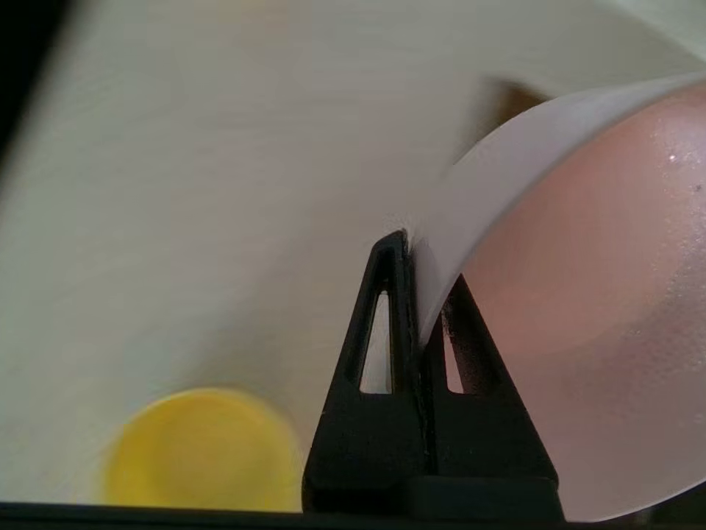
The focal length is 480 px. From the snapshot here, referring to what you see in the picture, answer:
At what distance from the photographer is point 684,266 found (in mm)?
155

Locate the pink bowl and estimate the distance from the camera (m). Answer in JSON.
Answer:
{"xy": [637, 294], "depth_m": 0.162}

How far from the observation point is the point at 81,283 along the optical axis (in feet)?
1.066

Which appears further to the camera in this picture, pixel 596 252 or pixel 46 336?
pixel 46 336

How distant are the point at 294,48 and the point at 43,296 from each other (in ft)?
0.805

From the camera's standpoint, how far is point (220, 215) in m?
0.345

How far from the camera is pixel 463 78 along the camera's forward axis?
39.1 centimetres

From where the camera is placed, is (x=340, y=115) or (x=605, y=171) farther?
(x=340, y=115)

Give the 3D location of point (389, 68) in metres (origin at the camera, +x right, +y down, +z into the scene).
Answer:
(0.029, -0.153, 0.378)

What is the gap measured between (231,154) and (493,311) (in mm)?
246

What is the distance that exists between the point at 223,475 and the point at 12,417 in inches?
5.54

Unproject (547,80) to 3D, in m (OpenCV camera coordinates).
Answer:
(0.166, -0.157, 0.410)

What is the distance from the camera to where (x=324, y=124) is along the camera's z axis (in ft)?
1.194

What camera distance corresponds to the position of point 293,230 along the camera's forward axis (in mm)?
355

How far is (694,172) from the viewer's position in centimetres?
14.0

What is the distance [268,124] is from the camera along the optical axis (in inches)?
13.98

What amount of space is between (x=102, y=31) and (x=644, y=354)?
37.7 centimetres

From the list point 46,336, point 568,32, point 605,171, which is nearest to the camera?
point 605,171
